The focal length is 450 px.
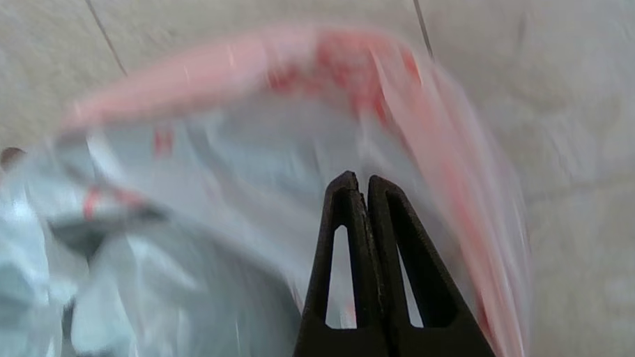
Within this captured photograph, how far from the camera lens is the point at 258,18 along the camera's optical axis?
1.357ft

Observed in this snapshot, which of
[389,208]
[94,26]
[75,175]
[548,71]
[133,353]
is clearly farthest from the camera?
[94,26]

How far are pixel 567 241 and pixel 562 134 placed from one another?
0.342ft

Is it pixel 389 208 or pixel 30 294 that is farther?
pixel 30 294

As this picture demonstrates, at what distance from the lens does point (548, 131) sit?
37.4 cm

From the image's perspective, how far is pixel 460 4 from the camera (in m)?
0.357

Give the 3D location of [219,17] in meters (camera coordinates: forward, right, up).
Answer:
(0.424, -0.089, 0.148)

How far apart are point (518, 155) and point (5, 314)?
0.379 metres

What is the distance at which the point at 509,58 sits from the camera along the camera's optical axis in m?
0.362

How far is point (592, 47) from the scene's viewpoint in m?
0.340

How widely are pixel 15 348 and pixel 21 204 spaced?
9.2cm

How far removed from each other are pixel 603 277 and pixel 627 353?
99mm

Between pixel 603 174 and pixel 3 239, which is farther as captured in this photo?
pixel 603 174

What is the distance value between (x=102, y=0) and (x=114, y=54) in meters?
0.051

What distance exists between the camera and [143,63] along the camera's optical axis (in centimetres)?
46.9

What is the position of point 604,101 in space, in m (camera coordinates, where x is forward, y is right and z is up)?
(0.352, 0.228, 0.061)

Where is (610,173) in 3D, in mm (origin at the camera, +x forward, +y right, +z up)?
(372, 248, 5)

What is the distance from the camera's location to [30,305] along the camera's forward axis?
20.7 cm

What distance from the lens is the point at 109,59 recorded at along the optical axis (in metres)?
0.479

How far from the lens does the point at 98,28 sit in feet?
1.539

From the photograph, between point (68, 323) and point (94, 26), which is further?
point (94, 26)

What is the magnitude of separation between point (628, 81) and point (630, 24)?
4.2 cm

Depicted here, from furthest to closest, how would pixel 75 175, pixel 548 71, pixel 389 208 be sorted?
pixel 548 71
pixel 75 175
pixel 389 208
